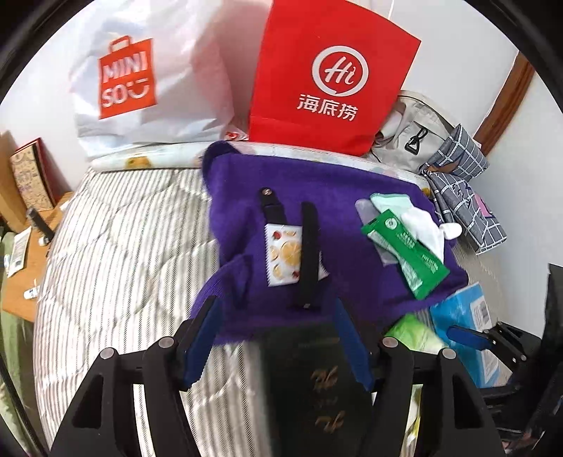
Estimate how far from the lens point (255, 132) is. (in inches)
around 12.3 inches
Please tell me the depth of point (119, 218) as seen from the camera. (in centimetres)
around 20.9 centimetres
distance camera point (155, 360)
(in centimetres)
around 6.1 centimetres
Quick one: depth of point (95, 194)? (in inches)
around 8.4 inches
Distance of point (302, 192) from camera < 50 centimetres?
yes
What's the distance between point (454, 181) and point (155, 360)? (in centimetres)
around 54.2 centimetres
